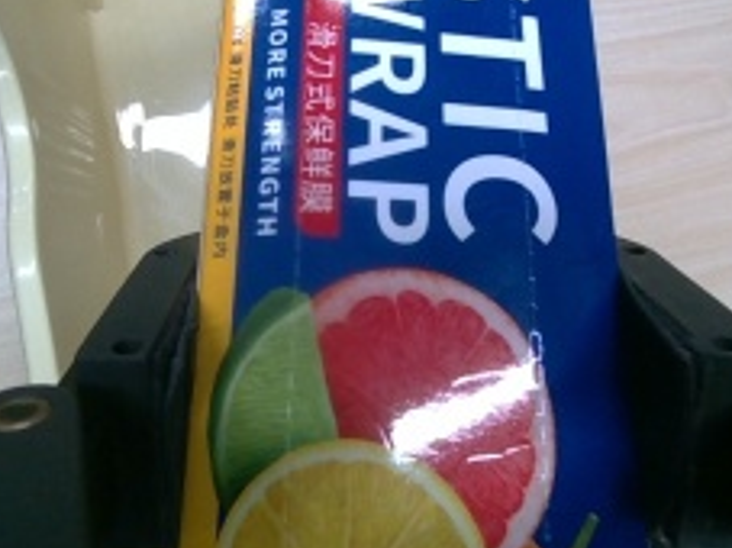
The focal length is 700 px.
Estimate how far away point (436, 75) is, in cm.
9.5
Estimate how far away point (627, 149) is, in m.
0.433
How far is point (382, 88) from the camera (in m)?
0.094
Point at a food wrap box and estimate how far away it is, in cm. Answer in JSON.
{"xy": [411, 472], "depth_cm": 7.5}
